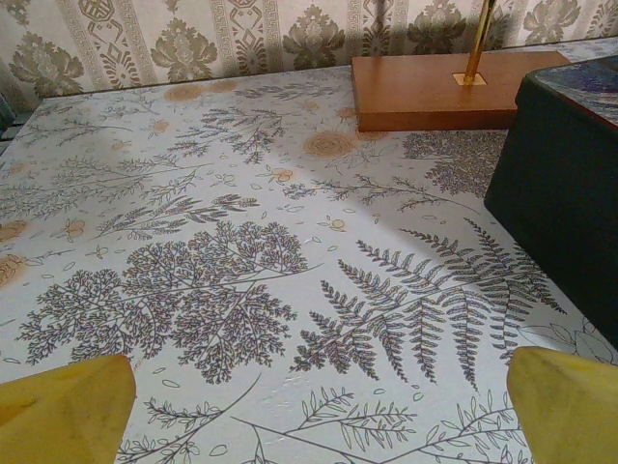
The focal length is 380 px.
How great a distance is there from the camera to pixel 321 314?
197 millimetres

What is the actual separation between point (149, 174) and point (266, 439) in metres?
0.217

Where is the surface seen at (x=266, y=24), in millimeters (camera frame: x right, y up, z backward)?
(-49, 221, -398)

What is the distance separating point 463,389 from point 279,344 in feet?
0.285

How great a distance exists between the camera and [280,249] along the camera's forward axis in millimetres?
230

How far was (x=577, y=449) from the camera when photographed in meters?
0.073

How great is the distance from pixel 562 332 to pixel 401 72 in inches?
10.82

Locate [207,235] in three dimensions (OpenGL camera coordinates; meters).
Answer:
(-0.068, -0.002, -0.241)

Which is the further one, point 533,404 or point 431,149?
point 431,149

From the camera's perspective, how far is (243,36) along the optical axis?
0.402 meters

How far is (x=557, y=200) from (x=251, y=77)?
329 mm

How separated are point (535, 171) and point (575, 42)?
36.8 centimetres

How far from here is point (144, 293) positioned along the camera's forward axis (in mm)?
211

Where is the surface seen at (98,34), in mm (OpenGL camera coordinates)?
(-218, 201, -378)

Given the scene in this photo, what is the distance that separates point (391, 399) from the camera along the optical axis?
0.541 feet

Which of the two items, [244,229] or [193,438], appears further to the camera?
[244,229]

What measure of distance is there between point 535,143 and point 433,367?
12.6 cm

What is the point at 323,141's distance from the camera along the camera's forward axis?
0.313 m

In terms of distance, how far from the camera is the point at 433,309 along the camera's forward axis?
0.642ft

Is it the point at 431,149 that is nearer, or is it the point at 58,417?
the point at 58,417

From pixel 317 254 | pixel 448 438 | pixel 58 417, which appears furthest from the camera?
pixel 317 254

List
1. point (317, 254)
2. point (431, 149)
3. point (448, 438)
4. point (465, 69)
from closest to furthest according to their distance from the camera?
point (448, 438) < point (317, 254) < point (431, 149) < point (465, 69)

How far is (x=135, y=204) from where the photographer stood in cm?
26.7
